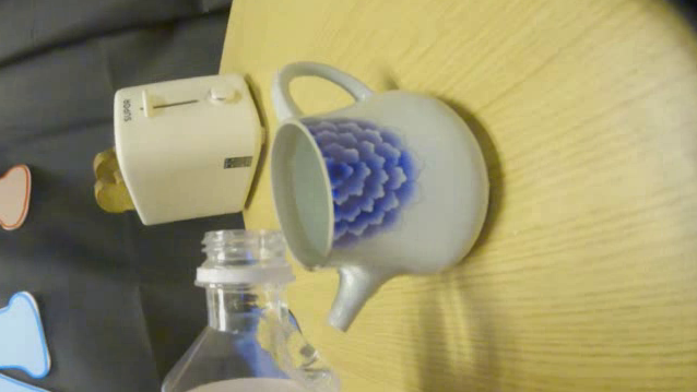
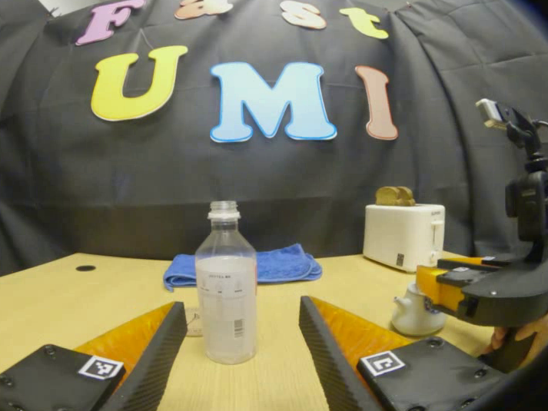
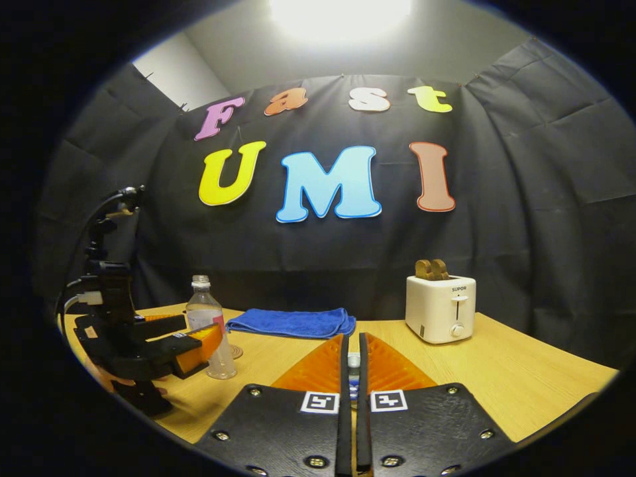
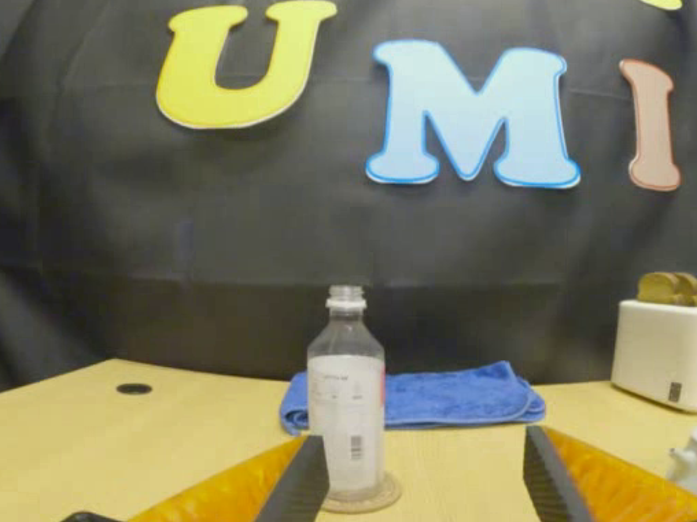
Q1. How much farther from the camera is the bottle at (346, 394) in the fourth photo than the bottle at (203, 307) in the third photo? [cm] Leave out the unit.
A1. 6.9

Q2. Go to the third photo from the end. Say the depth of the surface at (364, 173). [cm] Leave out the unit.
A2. 73.5

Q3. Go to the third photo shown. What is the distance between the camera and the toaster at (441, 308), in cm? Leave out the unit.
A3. 35.7

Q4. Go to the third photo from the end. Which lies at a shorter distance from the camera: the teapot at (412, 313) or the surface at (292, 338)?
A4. teapot at (412, 313)

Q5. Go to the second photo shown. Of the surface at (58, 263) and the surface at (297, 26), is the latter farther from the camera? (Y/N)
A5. Y.

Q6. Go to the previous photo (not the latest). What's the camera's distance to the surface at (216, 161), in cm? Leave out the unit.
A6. 81.2

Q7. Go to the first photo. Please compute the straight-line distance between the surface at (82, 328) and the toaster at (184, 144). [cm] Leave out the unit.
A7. 37.1

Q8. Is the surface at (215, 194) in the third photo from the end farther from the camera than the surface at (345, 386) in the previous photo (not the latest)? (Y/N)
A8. Y.

